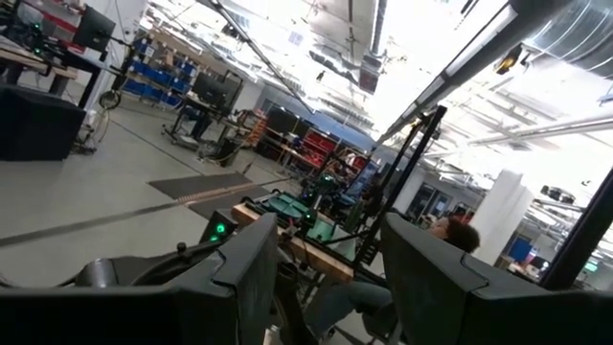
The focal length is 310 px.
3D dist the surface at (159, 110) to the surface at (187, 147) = 3.7 ft
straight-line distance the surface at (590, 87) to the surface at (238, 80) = 15.8 ft
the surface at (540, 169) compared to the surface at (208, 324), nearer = the surface at (208, 324)
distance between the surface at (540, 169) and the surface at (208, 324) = 18.0 ft
